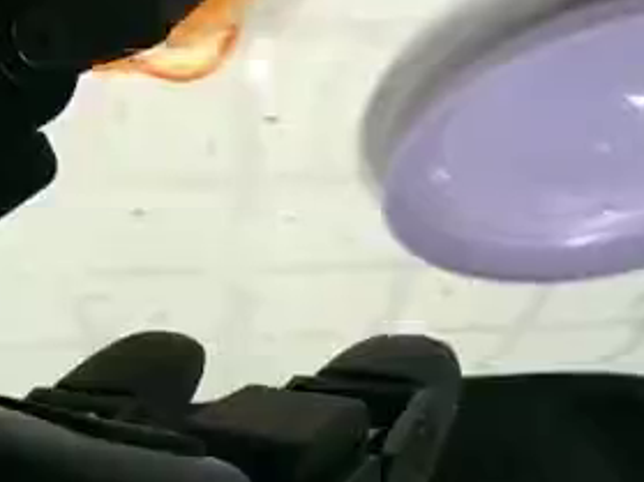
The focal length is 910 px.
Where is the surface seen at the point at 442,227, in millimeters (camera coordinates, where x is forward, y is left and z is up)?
(413, -54, 6)

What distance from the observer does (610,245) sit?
17.64 inches

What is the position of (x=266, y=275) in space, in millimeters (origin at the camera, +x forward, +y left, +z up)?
(462, 29, -18)

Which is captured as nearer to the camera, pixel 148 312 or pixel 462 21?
pixel 462 21

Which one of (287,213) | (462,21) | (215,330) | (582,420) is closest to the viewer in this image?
(462,21)

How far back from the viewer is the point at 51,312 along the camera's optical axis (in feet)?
1.560

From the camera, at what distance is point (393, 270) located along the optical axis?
0.472 m

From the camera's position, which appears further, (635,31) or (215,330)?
(215,330)

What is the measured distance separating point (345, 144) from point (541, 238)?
0.412 ft

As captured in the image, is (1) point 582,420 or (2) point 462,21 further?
(1) point 582,420

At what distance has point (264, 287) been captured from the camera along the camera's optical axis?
472 mm

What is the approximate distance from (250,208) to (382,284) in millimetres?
107

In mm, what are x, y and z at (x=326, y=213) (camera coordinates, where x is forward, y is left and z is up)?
(416, -2, 12)

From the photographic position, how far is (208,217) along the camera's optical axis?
409 millimetres

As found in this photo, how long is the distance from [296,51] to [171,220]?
0.390 ft

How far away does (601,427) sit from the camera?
0.897 meters

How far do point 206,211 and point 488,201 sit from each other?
0.414 ft

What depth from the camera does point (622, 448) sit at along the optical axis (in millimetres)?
900

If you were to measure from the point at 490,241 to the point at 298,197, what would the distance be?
9.8cm

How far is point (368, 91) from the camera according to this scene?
34.5 centimetres

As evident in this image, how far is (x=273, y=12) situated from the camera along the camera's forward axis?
30.5 centimetres

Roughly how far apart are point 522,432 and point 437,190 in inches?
20.93

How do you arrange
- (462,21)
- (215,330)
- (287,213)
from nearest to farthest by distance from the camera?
(462,21)
(287,213)
(215,330)
